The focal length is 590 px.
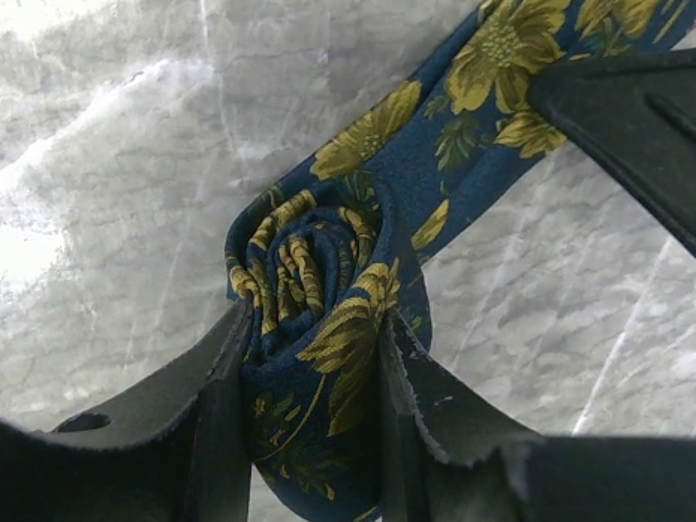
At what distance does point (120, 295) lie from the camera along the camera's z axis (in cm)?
18.6

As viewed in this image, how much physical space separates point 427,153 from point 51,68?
11.1cm

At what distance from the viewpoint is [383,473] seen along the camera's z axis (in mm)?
32

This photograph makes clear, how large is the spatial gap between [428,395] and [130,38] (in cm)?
13.1

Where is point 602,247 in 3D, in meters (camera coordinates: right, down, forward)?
(0.104, -0.006, 0.238)

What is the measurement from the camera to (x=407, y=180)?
18.5 cm

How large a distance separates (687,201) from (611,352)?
0.11 metres

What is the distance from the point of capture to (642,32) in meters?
0.20

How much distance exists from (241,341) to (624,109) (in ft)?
0.43

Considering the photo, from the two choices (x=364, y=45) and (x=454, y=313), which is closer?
(x=364, y=45)

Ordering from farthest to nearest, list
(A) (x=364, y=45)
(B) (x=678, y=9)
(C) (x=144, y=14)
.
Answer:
1. (B) (x=678, y=9)
2. (A) (x=364, y=45)
3. (C) (x=144, y=14)

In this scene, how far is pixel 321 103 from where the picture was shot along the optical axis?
0.604 ft

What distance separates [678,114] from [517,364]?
0.398ft

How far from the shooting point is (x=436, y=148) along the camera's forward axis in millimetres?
185

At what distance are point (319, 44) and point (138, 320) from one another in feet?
0.34

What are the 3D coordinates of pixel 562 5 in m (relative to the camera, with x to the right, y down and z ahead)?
(0.068, -0.081, 0.183)

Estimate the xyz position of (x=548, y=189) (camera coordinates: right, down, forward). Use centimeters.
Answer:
(7.6, -2.7, 22.1)

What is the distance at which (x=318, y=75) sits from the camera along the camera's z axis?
18.1cm

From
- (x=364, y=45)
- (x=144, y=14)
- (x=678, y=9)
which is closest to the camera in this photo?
(x=144, y=14)

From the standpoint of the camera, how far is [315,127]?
0.610 ft

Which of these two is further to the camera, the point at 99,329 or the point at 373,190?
the point at 99,329

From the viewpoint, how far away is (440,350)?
0.23m
